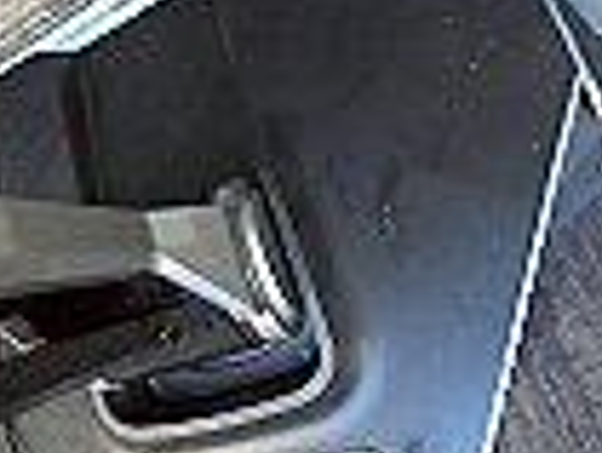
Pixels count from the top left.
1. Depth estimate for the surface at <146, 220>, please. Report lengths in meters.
approximately 0.251 meters
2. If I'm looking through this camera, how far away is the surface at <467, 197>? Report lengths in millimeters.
approximately 387 millimeters
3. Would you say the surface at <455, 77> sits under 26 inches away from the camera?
yes
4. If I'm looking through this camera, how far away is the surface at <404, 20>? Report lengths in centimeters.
approximately 41.7 centimeters
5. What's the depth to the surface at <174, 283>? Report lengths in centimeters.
approximately 26.7 centimeters
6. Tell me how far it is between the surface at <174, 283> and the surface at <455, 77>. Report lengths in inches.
approximately 10.5 inches
